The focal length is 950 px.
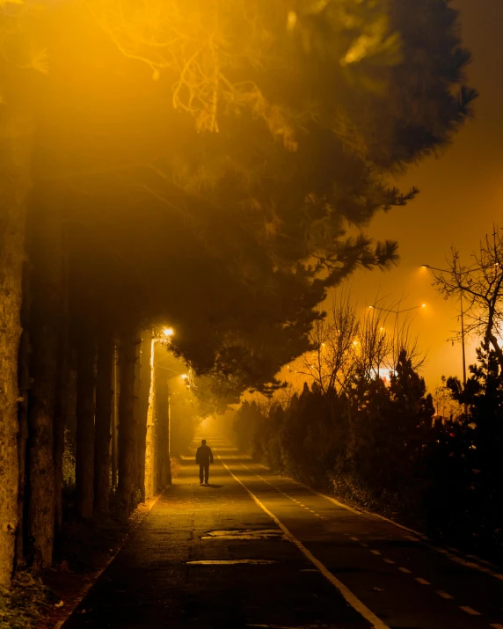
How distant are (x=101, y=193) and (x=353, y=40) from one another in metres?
6.00

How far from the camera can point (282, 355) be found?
88.6 feet

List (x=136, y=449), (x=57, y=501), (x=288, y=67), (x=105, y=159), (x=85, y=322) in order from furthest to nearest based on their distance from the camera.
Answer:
(x=136, y=449), (x=85, y=322), (x=57, y=501), (x=105, y=159), (x=288, y=67)

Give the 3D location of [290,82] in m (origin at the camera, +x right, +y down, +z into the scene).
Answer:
(0.48, -2.87, 11.70)

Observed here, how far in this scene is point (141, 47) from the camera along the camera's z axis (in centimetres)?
1023

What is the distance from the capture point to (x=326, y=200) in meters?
14.6

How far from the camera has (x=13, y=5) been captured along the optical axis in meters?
11.2

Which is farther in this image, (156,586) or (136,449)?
(136,449)

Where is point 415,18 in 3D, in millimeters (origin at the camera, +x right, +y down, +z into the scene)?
(2154, -3892, 12422)

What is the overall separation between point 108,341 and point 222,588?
9.60 m

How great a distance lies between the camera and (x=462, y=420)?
59.6ft

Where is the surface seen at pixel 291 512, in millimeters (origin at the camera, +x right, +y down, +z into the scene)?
(1187, 5871, 28062)

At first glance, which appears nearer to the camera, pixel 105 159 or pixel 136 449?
pixel 105 159

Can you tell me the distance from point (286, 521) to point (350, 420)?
11.2 metres

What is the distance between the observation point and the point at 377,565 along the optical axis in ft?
52.9

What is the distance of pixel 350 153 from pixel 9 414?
5856mm

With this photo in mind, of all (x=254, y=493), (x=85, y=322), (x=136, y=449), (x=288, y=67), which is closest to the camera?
(x=288, y=67)

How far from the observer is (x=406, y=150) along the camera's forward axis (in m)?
13.4

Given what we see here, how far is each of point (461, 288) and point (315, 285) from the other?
600 cm

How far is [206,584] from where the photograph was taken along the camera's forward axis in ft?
45.9

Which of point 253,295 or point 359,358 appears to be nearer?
point 253,295

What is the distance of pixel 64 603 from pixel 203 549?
19.3ft

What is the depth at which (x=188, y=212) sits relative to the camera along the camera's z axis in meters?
14.4
